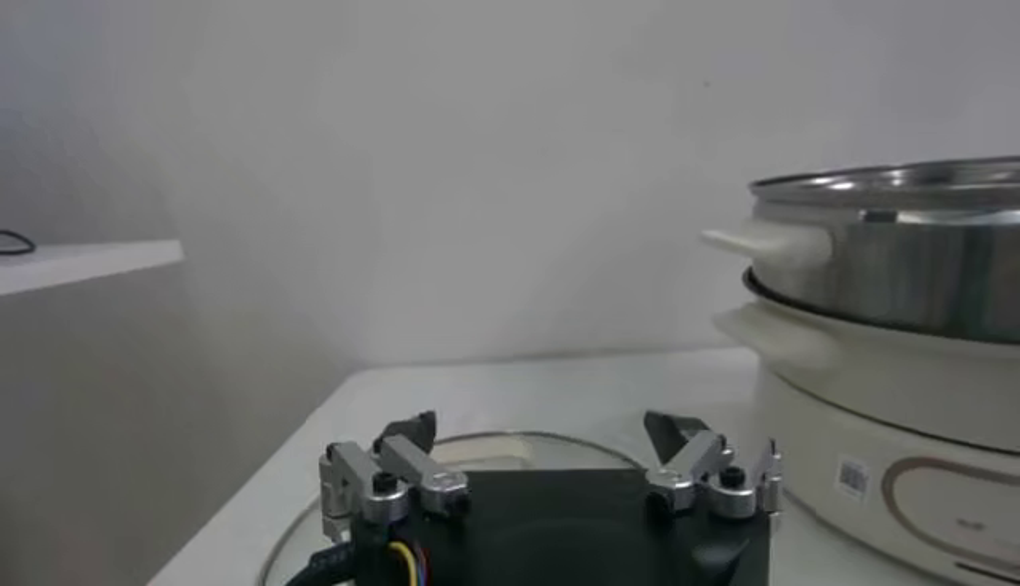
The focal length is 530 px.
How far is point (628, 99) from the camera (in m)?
0.63
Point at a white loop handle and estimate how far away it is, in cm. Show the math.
Location: (781, 244)
Endpoints: (701, 235), (831, 251)
Size in pixels = sqrt((831 - 701)^2 + (251 - 235)^2) = 131 px
Actual size ≈ 8.2 cm
Depth = focal length * actual size / size in pixels = 530 * 8.2 / 131 = 33.2 cm
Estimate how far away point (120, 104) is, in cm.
65.9
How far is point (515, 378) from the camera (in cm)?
64.0
